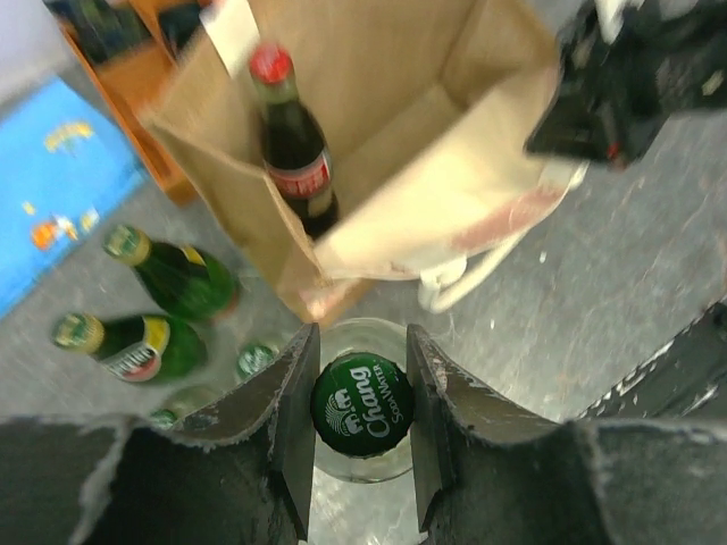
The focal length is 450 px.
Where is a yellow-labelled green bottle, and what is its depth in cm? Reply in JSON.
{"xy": [144, 346], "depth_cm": 34.9}
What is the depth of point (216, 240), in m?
0.50
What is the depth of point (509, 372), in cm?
46.3
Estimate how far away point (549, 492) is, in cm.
3.4
